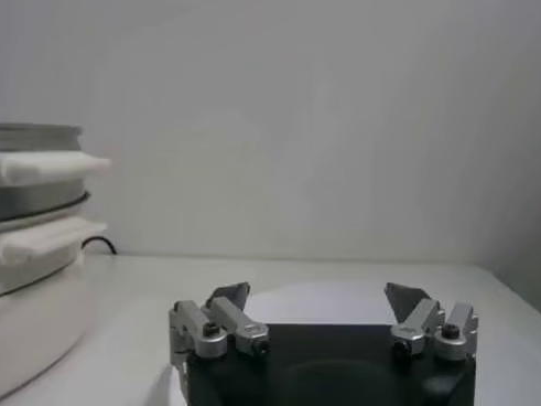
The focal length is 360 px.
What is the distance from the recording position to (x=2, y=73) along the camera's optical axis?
0.65 meters

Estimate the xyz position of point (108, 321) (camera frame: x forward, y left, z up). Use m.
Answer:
(0.442, 0.190, -0.140)

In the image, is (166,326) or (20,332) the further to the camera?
(166,326)

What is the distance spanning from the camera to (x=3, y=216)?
295 mm

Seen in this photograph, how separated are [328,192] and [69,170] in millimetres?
398

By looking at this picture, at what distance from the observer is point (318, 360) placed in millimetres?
138

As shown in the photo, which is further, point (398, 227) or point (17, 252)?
point (398, 227)

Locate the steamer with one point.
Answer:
(6, 237)

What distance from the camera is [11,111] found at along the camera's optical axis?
26.09 inches

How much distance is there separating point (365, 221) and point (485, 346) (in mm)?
286

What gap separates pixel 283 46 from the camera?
57.1 cm

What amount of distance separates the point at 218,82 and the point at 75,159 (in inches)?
13.05

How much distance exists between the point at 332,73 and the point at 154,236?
16.38 inches

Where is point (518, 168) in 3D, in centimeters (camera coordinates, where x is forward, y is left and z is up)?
(55.6, -40.7, 5.7)

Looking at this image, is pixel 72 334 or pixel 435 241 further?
pixel 435 241

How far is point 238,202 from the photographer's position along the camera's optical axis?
631mm

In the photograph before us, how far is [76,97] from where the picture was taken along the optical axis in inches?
25.20

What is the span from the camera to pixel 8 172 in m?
0.28
